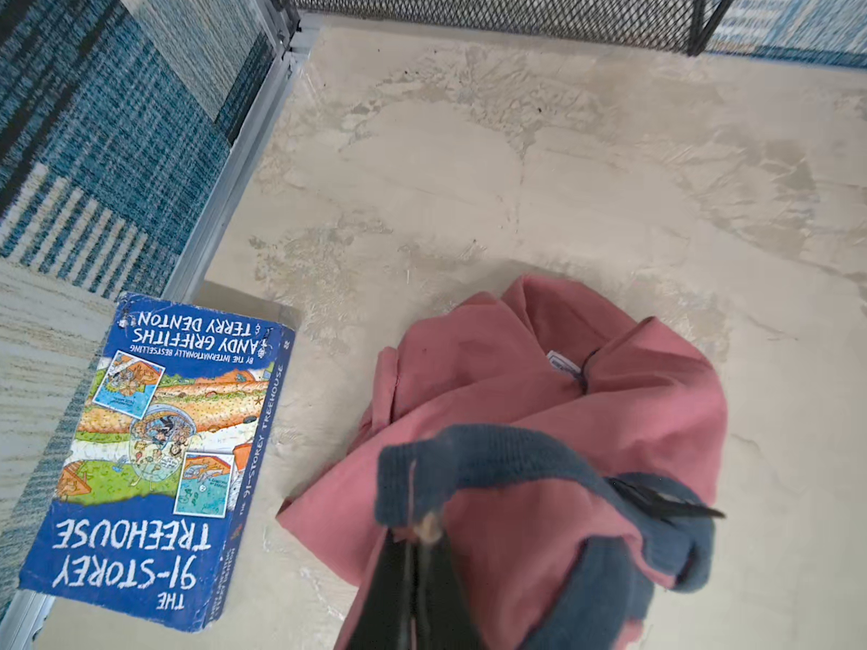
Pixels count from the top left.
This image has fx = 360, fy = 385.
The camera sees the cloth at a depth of 166 millimetres.
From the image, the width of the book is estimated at 134 millimetres.
